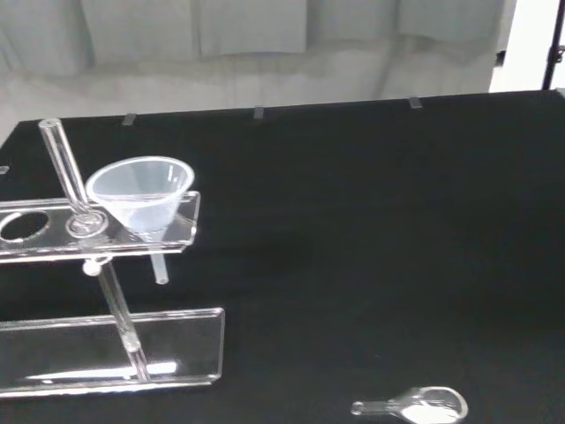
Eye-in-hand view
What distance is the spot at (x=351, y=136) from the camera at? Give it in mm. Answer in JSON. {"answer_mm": 946}
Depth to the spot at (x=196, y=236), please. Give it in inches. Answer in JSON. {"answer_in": 29.7}
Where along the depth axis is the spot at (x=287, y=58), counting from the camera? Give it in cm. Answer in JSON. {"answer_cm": 131.9}
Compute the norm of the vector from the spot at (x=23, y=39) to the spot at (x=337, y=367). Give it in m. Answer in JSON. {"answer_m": 1.010}
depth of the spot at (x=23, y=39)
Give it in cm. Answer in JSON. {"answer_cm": 116.8}
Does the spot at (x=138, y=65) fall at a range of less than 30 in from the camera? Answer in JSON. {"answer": false}
